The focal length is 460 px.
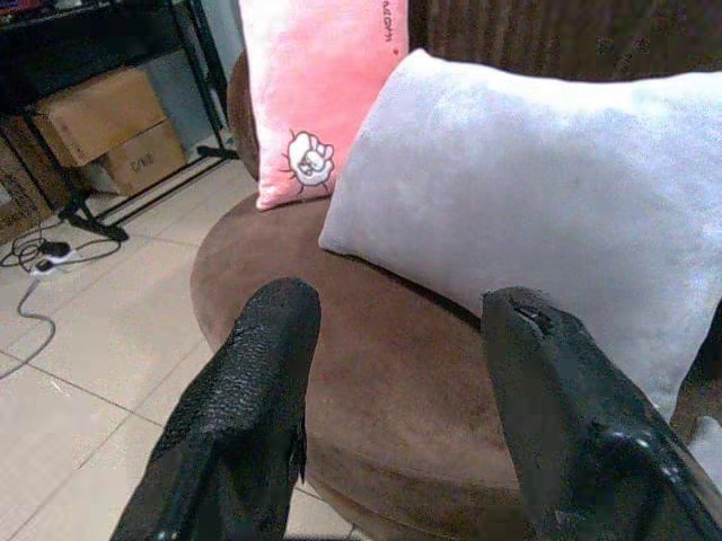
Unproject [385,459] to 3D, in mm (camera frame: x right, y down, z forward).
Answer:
(18, 182, 443)

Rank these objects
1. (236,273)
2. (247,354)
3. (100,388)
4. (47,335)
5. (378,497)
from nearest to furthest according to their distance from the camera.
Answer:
(247,354) → (378,497) → (236,273) → (100,388) → (47,335)

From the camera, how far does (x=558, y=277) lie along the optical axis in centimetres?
35.3

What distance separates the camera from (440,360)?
1.518 feet

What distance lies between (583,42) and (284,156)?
44.0 centimetres

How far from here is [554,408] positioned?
67 mm

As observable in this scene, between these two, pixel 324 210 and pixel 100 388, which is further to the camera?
pixel 100 388

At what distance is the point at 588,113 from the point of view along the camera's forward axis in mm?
356

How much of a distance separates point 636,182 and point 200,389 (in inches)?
13.72

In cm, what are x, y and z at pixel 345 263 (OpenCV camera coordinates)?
(-2.6, -1.0, 58.0)

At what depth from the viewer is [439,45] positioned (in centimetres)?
73.5

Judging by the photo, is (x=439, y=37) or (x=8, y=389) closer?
(x=439, y=37)

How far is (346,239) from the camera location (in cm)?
55.3

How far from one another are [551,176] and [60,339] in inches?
52.31

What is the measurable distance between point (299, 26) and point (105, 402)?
0.899m

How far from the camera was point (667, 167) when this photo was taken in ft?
1.049

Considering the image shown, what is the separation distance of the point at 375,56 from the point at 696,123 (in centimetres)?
46.7

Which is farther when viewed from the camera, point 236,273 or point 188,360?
point 188,360

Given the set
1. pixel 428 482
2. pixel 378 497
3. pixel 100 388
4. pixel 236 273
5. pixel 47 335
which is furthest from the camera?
pixel 47 335

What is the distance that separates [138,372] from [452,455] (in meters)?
0.913

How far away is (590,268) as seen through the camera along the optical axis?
13.36 inches

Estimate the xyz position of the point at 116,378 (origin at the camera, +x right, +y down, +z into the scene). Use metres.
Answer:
(-0.594, 0.255, 1.085)

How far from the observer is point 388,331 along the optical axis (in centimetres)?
49.6
